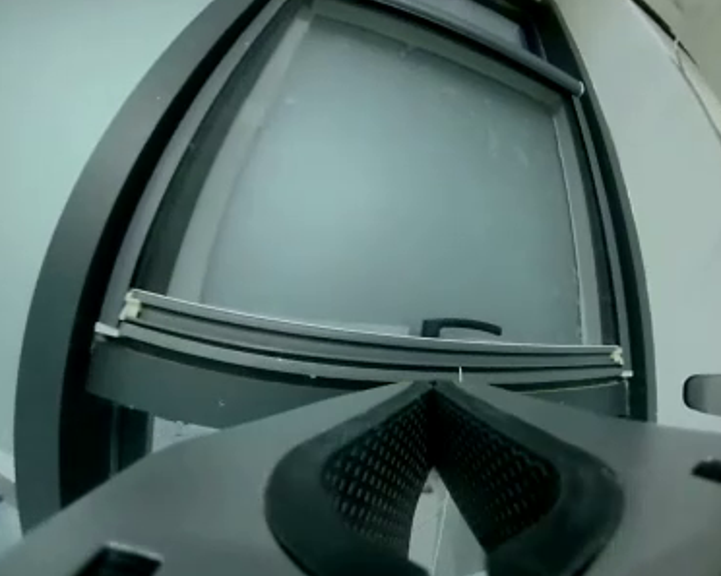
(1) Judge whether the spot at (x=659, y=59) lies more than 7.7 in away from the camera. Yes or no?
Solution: yes
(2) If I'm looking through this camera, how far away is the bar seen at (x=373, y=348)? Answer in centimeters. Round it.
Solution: 36 cm
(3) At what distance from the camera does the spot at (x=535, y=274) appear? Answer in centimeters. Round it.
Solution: 51 cm
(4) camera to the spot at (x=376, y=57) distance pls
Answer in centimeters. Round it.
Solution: 56 cm
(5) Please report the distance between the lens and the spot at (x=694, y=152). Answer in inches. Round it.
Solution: 12 in
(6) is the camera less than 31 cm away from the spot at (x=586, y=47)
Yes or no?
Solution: no
